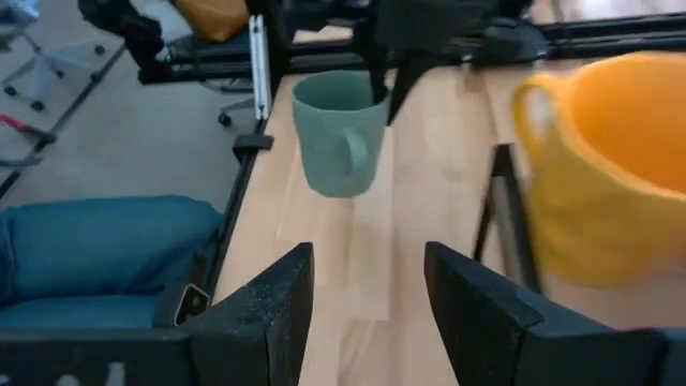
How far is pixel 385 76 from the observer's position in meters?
0.303

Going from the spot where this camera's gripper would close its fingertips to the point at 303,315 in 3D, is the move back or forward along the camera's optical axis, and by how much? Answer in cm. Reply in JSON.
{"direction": "back", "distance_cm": 2.1}

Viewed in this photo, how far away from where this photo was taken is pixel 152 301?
553 mm

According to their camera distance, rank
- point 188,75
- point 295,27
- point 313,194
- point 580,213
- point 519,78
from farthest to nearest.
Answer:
1. point 188,75
2. point 519,78
3. point 313,194
4. point 295,27
5. point 580,213

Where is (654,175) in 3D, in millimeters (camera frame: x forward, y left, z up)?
(189, -170, 10)

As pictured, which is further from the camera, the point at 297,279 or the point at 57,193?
the point at 57,193

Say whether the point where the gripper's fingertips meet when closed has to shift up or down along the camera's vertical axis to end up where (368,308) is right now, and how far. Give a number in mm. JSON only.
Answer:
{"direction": "down", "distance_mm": 99}

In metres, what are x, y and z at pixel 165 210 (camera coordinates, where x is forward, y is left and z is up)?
(0.567, 0.288, -0.026)

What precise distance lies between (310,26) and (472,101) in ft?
1.109

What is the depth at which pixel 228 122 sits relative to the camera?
1.406 metres

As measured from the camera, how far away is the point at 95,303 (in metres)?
0.542

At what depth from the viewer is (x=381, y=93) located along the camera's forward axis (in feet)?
1.018

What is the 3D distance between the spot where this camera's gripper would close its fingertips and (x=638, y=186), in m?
0.110

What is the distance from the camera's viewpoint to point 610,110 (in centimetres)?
18.7

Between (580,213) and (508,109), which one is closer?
(580,213)

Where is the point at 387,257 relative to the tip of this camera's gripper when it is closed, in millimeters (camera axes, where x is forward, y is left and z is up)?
(282, -40, -52)

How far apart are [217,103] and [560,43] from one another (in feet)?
4.282

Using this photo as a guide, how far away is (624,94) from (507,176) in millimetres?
76

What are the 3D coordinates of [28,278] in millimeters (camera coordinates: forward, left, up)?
(523, 474, -127)

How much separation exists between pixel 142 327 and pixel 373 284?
0.369 metres

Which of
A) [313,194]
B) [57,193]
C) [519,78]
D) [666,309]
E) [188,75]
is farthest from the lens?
[57,193]

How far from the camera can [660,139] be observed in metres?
0.183

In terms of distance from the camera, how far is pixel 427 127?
50.3 cm

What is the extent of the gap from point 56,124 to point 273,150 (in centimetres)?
161.7

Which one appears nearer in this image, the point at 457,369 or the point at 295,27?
the point at 457,369

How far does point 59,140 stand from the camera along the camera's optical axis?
1.497 metres

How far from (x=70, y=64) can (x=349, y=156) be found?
215.9 centimetres
